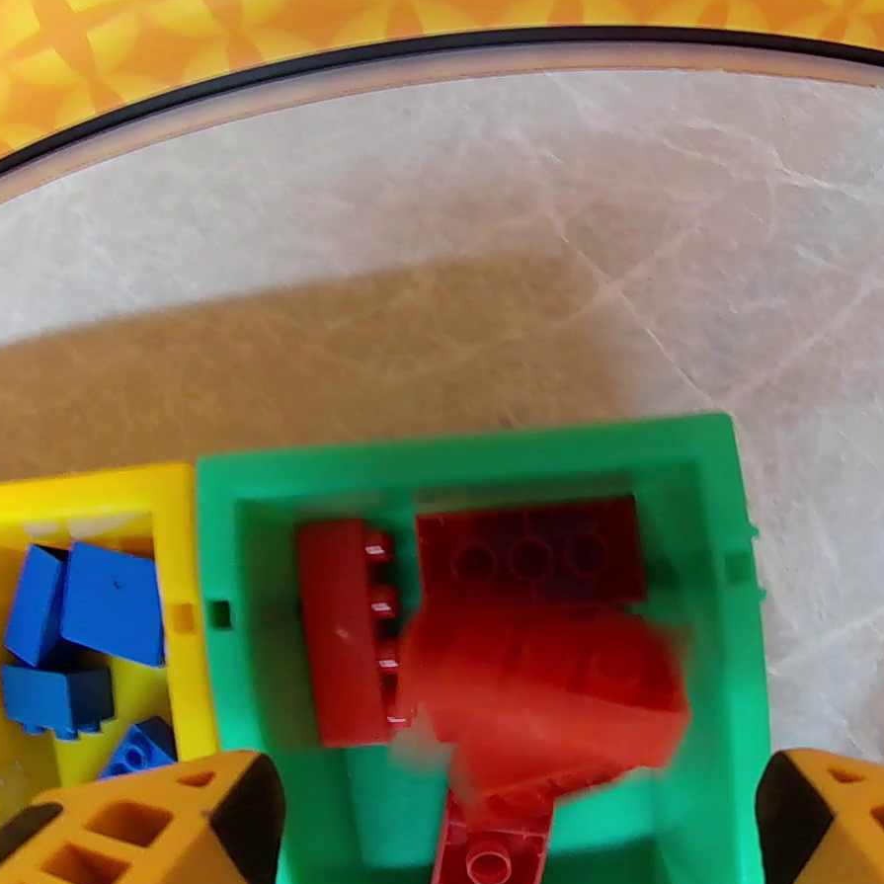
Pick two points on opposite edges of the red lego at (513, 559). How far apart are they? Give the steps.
Physical span ≈ 6.3 cm
Opposite edges: (419, 568), (639, 549)
Span in pixels = √((639 − 419)² + (568 − 549)²) = 221 px
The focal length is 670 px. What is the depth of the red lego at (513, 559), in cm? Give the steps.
Distance = focal length × physical span / span in pixels = 670 × 6.3 / 221 = 19.1 cm
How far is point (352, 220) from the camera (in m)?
0.23
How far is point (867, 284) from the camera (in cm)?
23.9
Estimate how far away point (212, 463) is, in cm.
13.5
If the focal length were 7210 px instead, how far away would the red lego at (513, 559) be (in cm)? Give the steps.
Distance = focal length × physical span / span in pixels = 7210 × 6.3 / 221 = 205.5 cm
